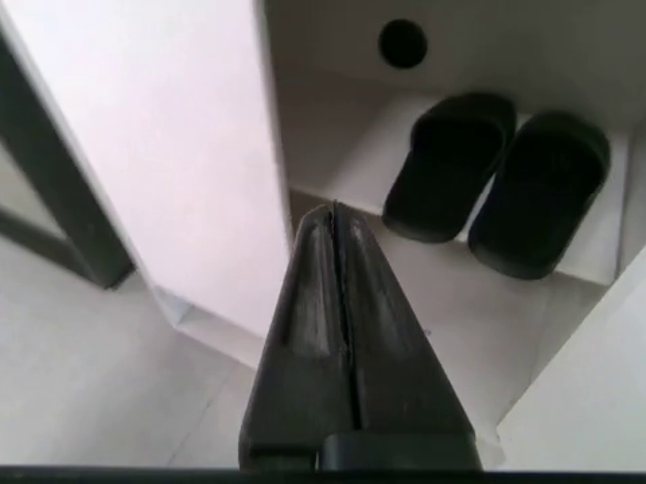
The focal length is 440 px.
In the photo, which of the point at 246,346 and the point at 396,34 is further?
the point at 246,346

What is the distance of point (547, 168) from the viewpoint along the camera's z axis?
16.40 inches

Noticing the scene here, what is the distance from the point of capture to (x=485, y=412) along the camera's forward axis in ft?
1.792

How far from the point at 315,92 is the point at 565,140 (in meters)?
0.298

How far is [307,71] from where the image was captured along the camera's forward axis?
0.600m

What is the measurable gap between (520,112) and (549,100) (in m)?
0.033

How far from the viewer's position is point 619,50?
41.7 cm

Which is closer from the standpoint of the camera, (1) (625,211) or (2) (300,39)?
(1) (625,211)

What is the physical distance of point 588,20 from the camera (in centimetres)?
41.4

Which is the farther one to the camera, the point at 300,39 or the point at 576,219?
the point at 300,39

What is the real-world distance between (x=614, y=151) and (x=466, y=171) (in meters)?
0.143

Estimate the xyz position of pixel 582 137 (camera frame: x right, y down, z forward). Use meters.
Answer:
(0.236, -0.095, 0.410)

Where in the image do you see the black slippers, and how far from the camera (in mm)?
(498,182), 425 mm

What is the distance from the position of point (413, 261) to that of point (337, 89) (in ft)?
0.947

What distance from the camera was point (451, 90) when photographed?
527 millimetres

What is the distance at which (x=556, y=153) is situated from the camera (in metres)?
0.420

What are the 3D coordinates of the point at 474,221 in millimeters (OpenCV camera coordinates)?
(139, -19, 414)

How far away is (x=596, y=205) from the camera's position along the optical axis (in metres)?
0.397
